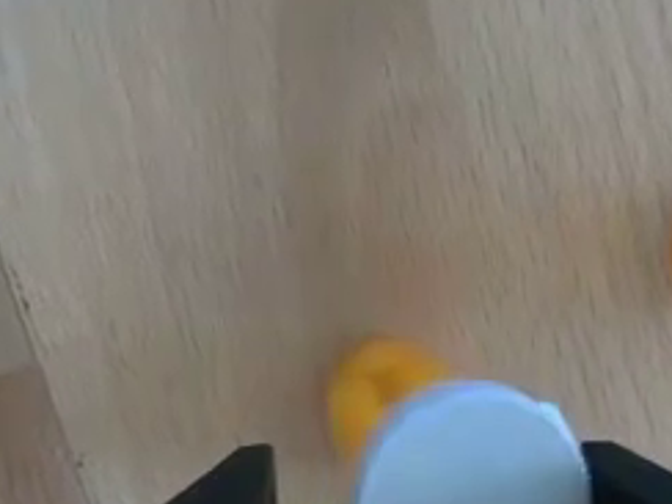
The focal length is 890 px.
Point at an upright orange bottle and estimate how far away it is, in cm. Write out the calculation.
Location: (450, 486)
Endpoints: (354, 500), (579, 447)
Apparent size = √((579 - 354)² + (500 - 447)²) = 231 px
Actual size ≈ 2.4 cm
Depth = focal length × actual size / apparent size = 890 × 2.4 / 231 = 9.2 cm
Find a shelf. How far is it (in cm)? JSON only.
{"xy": [174, 78], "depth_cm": 14.7}
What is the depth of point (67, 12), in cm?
14.3
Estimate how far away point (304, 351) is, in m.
0.15
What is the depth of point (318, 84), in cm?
15.0
